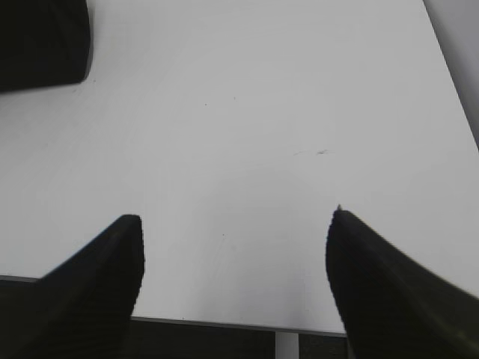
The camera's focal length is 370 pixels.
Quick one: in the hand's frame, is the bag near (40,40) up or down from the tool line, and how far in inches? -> 1.3 inches up
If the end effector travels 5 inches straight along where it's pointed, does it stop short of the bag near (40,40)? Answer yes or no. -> yes
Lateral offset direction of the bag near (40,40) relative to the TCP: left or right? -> left
